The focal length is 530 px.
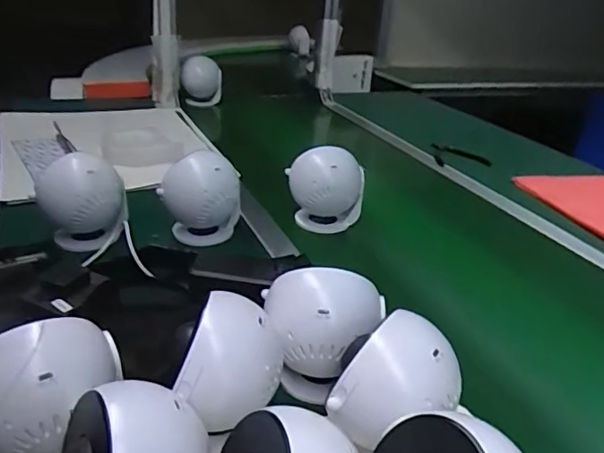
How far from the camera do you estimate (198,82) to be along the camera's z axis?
1.436 m

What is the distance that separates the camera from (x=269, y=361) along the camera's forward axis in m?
0.410

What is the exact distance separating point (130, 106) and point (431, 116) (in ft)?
3.054

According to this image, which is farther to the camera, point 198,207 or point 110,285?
point 198,207

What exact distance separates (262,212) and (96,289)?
369 millimetres

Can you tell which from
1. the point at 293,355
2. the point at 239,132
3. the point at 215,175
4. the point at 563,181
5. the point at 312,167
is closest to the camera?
the point at 293,355

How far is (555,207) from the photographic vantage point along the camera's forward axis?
3.026 ft

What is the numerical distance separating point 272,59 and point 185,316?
196.0 cm

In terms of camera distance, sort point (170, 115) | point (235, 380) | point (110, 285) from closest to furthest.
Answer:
point (235, 380)
point (110, 285)
point (170, 115)

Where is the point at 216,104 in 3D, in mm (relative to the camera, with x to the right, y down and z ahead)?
(-234, -335, 1462)

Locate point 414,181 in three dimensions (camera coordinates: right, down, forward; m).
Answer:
(0.235, -0.095, 1.118)

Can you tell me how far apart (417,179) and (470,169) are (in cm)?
17.6

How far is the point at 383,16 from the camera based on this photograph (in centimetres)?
228.0

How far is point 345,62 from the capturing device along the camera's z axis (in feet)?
6.997

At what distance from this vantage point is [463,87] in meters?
2.069

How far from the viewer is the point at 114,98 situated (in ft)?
4.546

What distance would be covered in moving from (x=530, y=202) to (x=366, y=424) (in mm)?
720

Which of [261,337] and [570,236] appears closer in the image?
[261,337]

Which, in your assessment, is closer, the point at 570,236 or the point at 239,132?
the point at 570,236

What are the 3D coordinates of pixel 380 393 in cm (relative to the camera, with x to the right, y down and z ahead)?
(5.6, 12.0, 38.3)

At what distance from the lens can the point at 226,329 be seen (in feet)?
1.351

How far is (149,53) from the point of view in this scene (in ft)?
5.070

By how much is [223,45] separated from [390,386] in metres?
2.125
